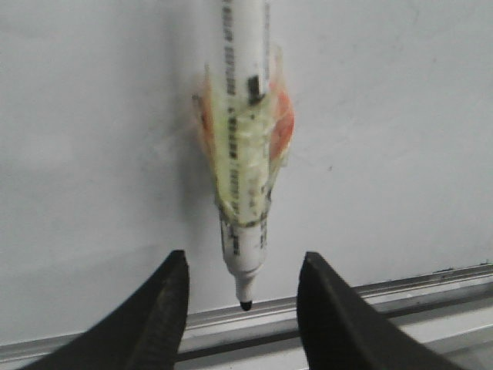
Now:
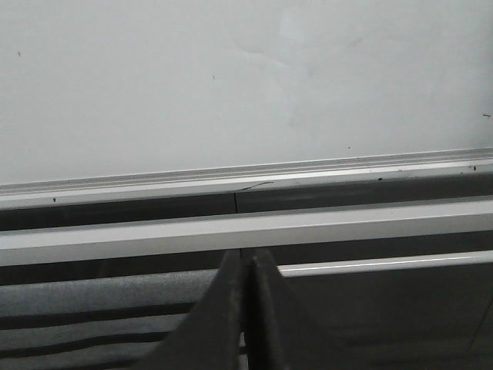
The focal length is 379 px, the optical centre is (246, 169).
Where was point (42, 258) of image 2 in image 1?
out of view
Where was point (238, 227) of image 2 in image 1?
out of view
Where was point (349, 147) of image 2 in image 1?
out of view
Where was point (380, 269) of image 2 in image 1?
out of view
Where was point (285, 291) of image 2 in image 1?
on the gripper
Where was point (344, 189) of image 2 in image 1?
out of view
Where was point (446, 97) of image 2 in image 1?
[100, 250]
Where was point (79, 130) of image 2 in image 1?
out of view
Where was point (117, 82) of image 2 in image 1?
out of view
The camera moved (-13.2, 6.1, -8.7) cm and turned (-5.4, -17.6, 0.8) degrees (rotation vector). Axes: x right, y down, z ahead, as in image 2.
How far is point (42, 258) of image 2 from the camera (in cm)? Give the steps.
Same point in image 1: out of view, so can't triangulate
Depth by eye ≈ 30.3 cm
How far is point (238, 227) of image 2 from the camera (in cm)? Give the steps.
Same point in image 1: out of view, so can't triangulate
Depth by eye ≈ 29.6 cm
